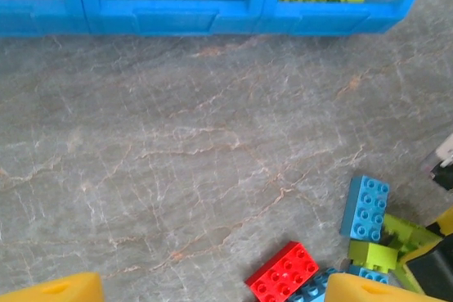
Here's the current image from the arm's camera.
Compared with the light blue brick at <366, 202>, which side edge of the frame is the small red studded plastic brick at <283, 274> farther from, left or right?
right

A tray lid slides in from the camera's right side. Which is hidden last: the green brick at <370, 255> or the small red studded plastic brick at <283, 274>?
the small red studded plastic brick

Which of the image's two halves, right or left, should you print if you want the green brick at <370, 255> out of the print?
left

